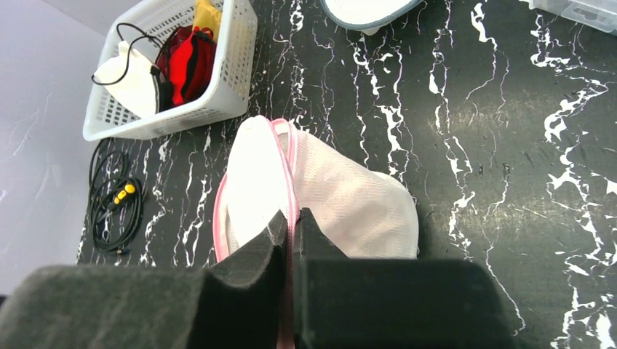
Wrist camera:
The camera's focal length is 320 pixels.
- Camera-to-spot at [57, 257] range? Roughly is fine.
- about 66 cm
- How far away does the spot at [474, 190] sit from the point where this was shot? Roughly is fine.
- about 31 cm
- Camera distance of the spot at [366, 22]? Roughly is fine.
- about 38 cm
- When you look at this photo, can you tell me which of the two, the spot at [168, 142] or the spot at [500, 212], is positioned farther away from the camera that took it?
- the spot at [168, 142]
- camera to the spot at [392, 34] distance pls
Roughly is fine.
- about 41 cm
